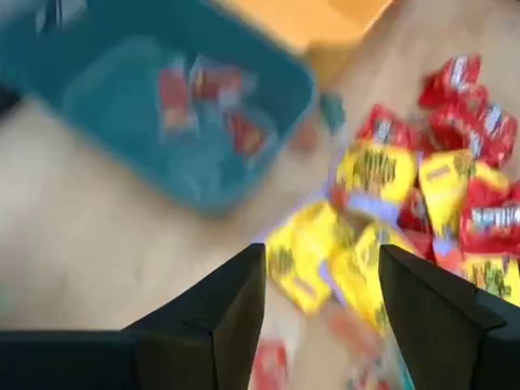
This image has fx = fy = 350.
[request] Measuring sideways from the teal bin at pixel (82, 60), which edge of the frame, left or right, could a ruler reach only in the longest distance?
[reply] right
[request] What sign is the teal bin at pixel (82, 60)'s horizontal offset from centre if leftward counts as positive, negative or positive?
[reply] positive
